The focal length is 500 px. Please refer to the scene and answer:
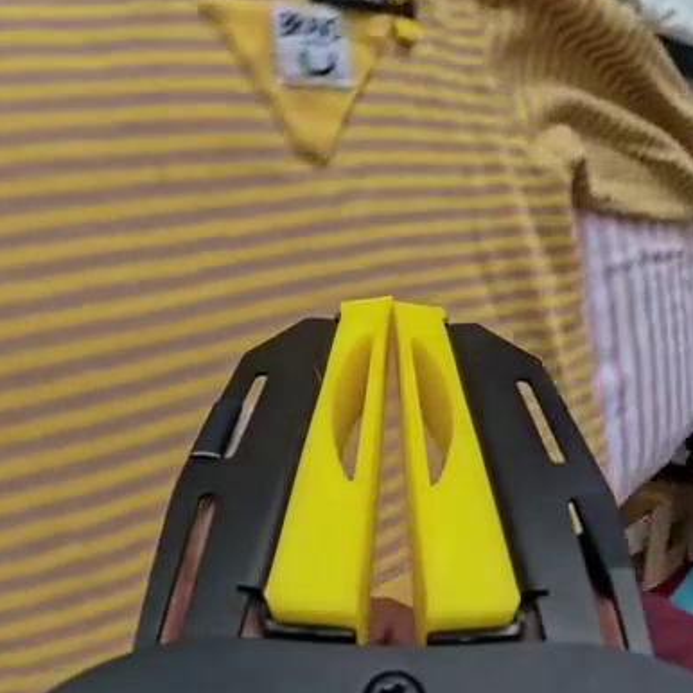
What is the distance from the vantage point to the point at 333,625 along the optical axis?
64mm

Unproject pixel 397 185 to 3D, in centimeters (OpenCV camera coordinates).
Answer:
(2.7, -8.5, 25.8)

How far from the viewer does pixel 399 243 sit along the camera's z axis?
0.26m

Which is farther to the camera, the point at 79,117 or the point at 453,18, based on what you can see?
the point at 453,18

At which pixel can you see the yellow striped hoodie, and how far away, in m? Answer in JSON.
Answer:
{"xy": [47, 207], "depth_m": 0.177}

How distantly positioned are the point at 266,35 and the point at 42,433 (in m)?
0.21

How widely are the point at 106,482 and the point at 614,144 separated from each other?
409 mm

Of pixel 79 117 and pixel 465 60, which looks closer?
pixel 79 117

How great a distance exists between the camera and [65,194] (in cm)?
18.0

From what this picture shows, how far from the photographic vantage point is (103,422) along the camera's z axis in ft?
0.64

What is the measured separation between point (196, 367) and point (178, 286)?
1.38 inches

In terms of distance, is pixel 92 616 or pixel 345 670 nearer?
pixel 345 670

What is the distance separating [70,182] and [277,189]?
92 mm

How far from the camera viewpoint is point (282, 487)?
0.259 feet

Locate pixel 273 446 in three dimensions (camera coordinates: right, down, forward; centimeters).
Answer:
(-1.2, 1.7, 8.5)

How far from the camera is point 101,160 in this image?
18.7 centimetres

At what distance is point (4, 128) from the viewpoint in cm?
16.5

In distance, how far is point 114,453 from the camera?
0.643 ft
